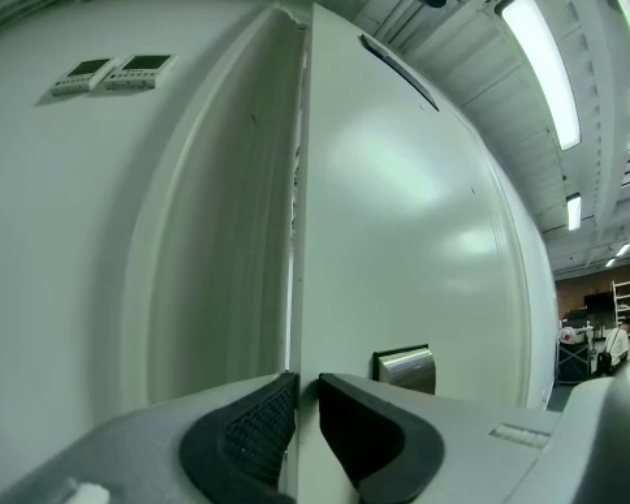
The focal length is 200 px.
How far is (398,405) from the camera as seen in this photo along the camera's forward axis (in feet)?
0.19

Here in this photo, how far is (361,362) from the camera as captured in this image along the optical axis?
0.12m

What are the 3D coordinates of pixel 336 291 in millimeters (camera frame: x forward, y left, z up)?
(126, -14, -25)

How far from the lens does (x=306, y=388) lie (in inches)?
3.98

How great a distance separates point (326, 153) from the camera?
153 millimetres

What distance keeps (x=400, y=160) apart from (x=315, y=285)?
0.17 m

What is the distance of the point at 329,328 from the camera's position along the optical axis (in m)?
0.12

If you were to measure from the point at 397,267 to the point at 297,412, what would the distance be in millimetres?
127

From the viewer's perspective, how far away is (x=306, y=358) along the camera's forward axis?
4.21 inches

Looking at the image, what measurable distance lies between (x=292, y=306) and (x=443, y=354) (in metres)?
0.16

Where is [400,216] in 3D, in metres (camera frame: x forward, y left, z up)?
(0.167, -0.075, 0.032)

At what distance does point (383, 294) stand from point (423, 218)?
0.10m

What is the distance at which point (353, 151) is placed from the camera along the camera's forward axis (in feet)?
0.54

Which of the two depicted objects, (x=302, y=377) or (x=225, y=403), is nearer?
(x=225, y=403)

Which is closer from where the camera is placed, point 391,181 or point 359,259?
point 359,259

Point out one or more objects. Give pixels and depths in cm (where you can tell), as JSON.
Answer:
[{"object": "lock plate", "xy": [405, 369], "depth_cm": 12.4}, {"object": "white wall", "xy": [42, 238]}]

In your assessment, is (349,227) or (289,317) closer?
(289,317)

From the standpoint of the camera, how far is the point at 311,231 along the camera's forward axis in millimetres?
130
